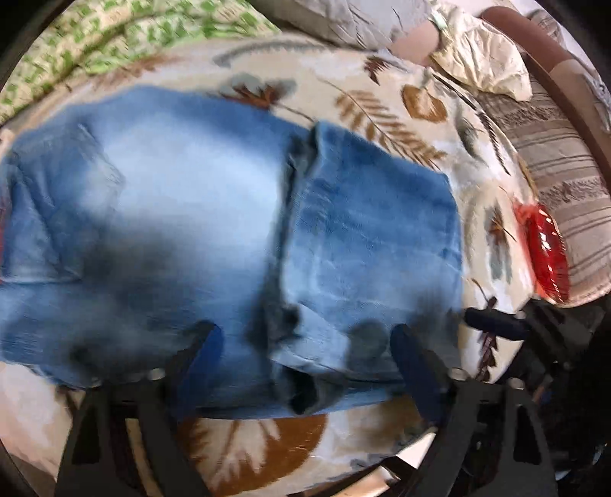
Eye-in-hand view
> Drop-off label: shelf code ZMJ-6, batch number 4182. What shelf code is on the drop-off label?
The shelf code is ZMJ-6.
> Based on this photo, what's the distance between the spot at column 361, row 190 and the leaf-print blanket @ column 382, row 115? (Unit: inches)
Around 7.2 inches.
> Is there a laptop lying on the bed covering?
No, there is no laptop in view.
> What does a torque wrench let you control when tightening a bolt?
How much turning force is applied
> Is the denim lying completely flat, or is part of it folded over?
Part of the denim is folded over on itself.
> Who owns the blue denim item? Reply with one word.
Unknown
